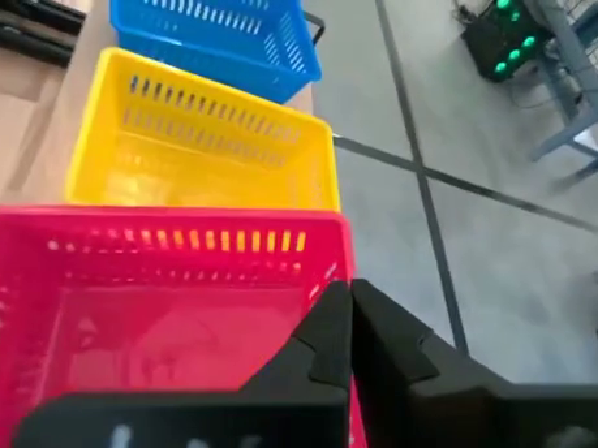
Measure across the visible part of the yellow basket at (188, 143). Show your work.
Physical size ≈ 16.3 cm
Opposite edges: (82, 125), (331, 134)
Size in pixels = √((331 - 82)² + (134 - 125)²) = 249 px
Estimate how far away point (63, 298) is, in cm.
20.9
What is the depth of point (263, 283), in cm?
23.4
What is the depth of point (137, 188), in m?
0.276
